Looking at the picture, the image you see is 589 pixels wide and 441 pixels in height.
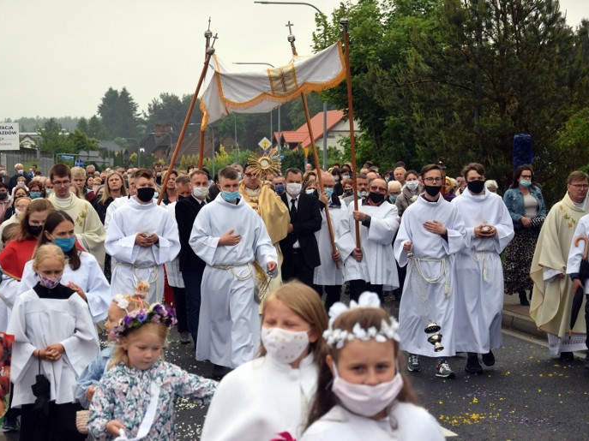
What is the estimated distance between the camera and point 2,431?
803 centimetres

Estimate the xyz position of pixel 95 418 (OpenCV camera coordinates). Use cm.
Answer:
(-97, 97, 502)

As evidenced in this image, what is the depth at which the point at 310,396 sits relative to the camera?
3.77 m

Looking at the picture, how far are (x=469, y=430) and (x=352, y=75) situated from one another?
29.7m

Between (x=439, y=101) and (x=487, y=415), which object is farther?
(x=439, y=101)

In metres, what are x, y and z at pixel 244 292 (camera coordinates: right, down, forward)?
(-0.49, 0.72, 10.20)

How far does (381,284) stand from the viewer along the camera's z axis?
12531 mm

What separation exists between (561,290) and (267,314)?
745cm

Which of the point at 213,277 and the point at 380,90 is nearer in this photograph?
the point at 213,277

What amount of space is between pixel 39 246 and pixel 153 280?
2.94 meters

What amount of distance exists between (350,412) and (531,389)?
20.9 ft

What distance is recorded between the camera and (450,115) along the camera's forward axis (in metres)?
22.9

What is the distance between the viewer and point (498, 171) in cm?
2072

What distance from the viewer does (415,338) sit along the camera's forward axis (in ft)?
34.3

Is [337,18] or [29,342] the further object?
[337,18]

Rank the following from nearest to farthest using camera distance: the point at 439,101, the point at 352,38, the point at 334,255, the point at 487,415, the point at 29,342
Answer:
the point at 29,342 < the point at 487,415 < the point at 334,255 < the point at 439,101 < the point at 352,38

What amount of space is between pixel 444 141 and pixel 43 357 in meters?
15.9

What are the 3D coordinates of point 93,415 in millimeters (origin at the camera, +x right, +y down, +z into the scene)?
(-987, 957, 5035)

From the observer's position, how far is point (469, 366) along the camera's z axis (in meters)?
10.2

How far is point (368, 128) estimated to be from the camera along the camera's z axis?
36418 millimetres

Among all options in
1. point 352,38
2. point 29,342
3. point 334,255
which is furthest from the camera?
point 352,38

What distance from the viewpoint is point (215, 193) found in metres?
14.6

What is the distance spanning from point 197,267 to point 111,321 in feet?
18.7
